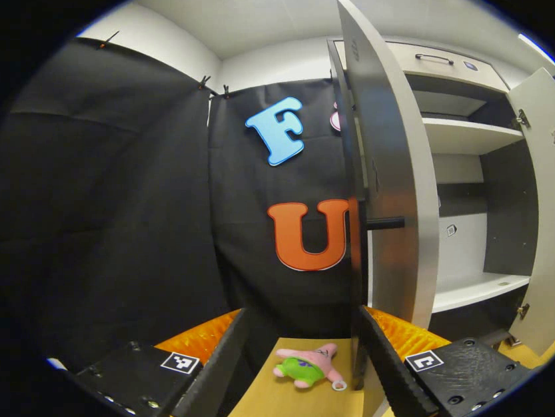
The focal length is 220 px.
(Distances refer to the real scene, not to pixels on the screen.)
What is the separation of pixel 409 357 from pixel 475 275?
76.2 centimetres

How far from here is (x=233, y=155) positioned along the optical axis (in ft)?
2.902

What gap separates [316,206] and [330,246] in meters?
0.183

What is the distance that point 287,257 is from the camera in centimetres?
81.0

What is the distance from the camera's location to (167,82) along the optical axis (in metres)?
0.653

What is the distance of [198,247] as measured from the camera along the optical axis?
0.769 m

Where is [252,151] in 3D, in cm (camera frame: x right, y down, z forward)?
(-10.9, -27.3, 87.7)

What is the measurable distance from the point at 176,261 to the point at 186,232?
12.7 cm

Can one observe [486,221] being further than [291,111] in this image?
No

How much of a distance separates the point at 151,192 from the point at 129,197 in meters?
0.087

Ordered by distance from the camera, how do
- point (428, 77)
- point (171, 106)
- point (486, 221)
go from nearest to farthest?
1. point (428, 77)
2. point (486, 221)
3. point (171, 106)

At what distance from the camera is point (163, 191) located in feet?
2.193

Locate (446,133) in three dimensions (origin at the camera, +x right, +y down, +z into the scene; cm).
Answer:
(37.7, -20.8, 34.8)

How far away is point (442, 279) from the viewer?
0.514 meters

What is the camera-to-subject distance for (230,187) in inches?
34.13

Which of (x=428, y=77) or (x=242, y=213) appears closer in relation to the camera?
(x=428, y=77)

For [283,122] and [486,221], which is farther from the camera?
[283,122]

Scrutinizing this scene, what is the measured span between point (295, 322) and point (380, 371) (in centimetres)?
85.7

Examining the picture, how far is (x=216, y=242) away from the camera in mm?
847

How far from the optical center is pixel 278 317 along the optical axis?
807 millimetres

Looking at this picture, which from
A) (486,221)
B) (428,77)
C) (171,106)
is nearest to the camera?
(428,77)

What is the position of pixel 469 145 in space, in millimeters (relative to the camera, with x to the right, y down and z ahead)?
(529, -217, 395)

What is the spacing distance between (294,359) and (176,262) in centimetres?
53.4
